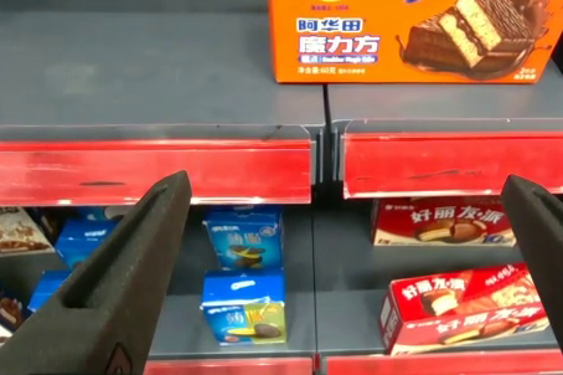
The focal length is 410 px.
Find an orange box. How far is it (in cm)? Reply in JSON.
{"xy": [370, 29], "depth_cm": 23.8}
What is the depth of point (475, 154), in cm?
24.4
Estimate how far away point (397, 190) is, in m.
0.25
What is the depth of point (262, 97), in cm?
25.9
